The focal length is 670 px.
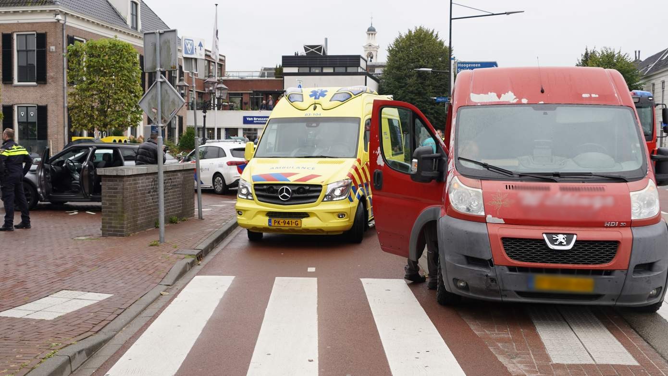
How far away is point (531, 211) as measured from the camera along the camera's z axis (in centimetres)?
565

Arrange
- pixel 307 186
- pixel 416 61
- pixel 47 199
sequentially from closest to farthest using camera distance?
pixel 307 186 < pixel 47 199 < pixel 416 61

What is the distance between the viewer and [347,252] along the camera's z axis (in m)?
10.1

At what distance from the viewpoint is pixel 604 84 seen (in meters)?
6.64

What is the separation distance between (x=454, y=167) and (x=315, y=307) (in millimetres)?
1963

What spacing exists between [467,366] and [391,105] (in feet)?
11.2

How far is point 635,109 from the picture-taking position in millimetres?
6613

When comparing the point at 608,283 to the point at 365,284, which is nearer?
the point at 608,283

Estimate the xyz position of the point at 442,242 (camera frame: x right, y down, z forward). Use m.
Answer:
(0.99, 0.49, 6.04)

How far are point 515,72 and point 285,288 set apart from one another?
344 cm

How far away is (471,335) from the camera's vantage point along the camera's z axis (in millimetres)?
5668

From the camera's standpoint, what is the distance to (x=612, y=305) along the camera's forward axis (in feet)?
19.0

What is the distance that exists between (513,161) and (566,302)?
1351 millimetres

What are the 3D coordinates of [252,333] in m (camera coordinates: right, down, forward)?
(-0.70, 1.26, 5.73)

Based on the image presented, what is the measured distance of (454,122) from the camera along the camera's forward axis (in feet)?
21.9

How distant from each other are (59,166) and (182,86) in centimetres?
2978

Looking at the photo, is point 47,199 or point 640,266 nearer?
point 640,266

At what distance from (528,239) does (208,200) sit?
550 inches

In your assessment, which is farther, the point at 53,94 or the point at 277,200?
the point at 53,94

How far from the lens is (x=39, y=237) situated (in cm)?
1112

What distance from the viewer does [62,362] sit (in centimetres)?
462

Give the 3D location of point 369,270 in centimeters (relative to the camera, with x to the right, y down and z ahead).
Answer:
(46, 108, 872)

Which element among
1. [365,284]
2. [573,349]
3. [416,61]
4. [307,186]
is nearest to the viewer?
[573,349]
